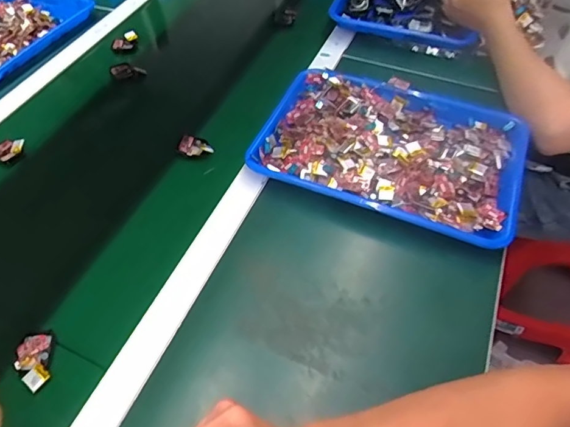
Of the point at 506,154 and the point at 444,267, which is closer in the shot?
the point at 444,267

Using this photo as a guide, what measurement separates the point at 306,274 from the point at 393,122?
0.283 m

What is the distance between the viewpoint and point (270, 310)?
490 millimetres

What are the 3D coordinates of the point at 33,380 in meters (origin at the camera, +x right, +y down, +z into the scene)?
(-0.248, 0.165, 0.417)

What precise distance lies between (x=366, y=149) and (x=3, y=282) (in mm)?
684

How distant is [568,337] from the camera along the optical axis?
1191 mm

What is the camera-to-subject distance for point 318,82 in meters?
0.719

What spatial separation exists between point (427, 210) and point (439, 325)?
0.462 feet

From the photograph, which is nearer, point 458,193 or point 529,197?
point 458,193

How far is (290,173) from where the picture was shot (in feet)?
1.938

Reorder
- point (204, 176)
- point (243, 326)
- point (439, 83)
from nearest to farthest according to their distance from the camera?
point (243, 326), point (204, 176), point (439, 83)

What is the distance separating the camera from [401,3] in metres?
0.878

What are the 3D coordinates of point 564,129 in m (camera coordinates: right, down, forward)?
(0.371, -0.112, 0.660)

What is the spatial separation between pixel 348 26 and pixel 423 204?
1.351 ft

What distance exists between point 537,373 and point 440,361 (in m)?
0.081

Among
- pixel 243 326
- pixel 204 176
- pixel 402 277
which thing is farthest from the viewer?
pixel 204 176

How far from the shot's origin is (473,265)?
0.530 metres

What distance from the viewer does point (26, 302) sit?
80.5cm

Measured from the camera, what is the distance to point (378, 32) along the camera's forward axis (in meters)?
0.817

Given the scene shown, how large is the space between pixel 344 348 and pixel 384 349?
0.131 ft

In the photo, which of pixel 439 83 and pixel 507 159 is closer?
pixel 507 159

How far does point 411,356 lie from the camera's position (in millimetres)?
469

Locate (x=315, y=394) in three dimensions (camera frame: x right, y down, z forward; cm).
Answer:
(2.8, 17.6, 44.4)
